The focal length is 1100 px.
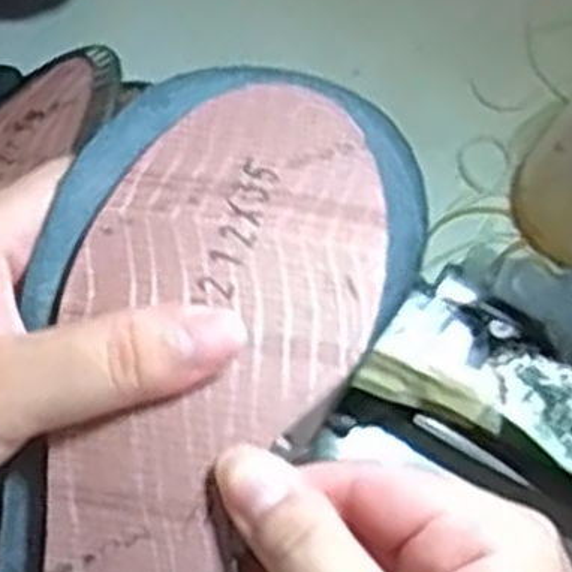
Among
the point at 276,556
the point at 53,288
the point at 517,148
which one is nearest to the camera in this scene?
the point at 276,556

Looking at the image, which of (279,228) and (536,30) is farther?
(536,30)

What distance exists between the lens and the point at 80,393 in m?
0.26

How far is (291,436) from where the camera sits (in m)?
0.27

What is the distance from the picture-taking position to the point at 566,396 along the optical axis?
0.30m

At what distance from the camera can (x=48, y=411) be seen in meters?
0.26

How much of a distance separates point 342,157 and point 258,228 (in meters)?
0.03

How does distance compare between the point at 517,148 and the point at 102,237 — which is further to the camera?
the point at 517,148

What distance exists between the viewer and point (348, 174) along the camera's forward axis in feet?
0.99

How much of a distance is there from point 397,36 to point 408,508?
12.83 inches

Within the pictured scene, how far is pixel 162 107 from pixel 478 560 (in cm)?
14.5

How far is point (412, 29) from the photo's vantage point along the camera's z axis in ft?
1.77

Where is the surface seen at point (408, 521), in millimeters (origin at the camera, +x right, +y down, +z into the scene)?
(29, 56, 261)

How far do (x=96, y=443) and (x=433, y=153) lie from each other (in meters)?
0.29

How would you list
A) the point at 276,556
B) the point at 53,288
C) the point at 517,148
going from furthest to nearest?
1. the point at 517,148
2. the point at 53,288
3. the point at 276,556

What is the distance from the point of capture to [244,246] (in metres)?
0.28

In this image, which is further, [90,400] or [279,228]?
[279,228]

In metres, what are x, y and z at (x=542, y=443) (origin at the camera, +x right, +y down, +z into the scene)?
(0.069, 0.043, 0.300)

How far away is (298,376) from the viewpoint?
27.3cm

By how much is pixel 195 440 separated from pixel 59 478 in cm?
3.6

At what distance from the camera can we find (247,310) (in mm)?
276

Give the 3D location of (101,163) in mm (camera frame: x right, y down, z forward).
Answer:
(-49, -32, 290)

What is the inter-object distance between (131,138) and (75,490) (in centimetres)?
9.4
